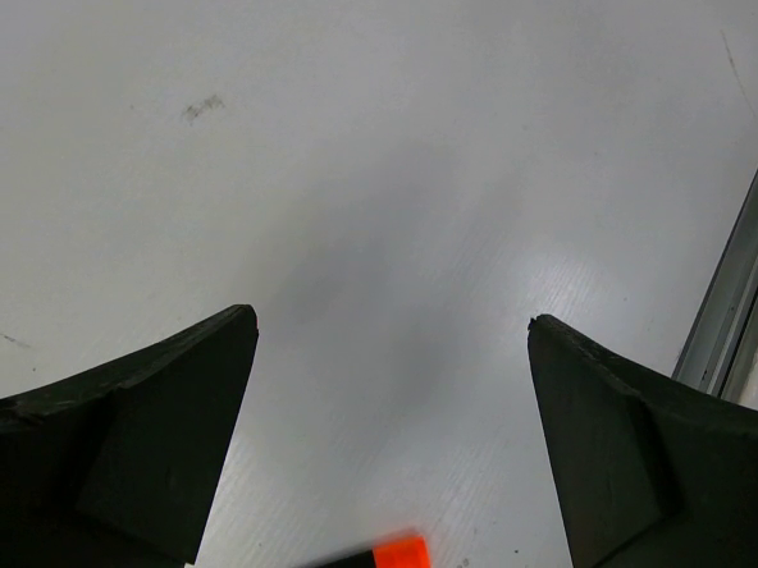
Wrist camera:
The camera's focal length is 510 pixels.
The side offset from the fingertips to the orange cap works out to four millimetres to the right.
